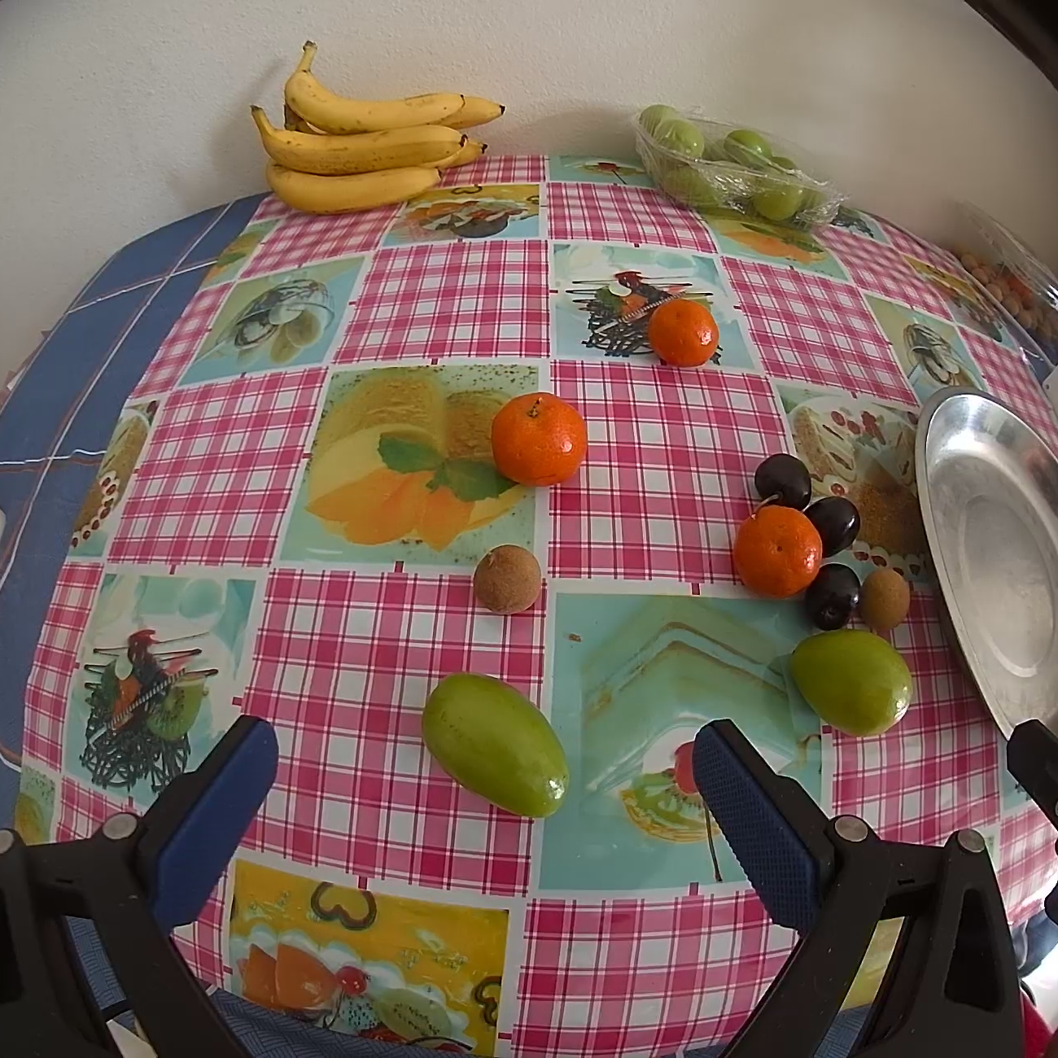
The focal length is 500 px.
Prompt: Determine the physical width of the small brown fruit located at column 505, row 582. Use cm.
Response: 2.4 centimeters

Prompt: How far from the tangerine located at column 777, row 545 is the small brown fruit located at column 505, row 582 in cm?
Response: 10.4 centimeters

